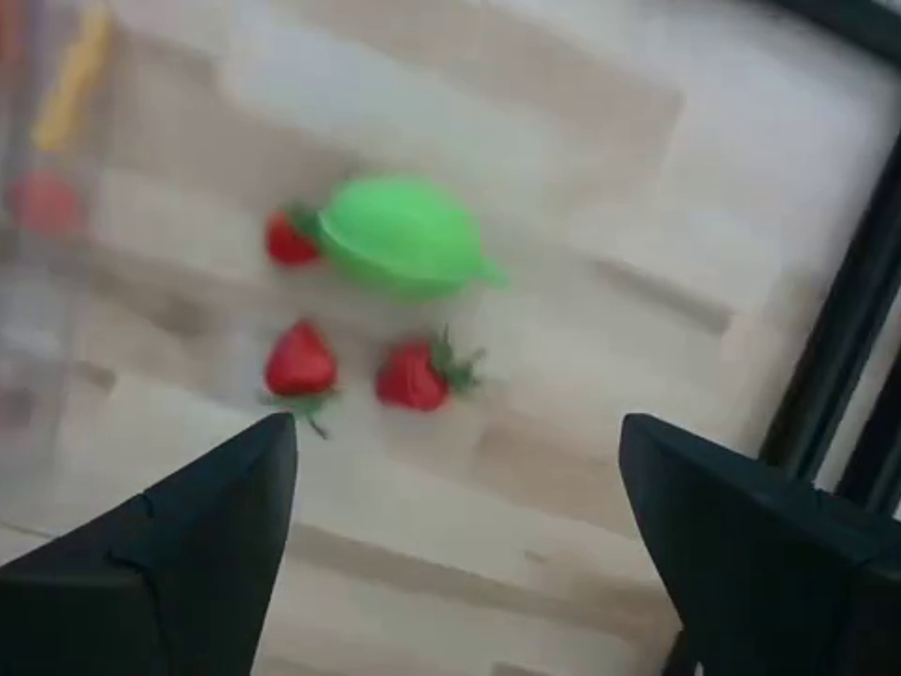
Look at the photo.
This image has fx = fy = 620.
the green fruit at 398,233 est. width - 6.7 cm
the green fruit at 398,233 distance from viewpoint - 24.9 cm
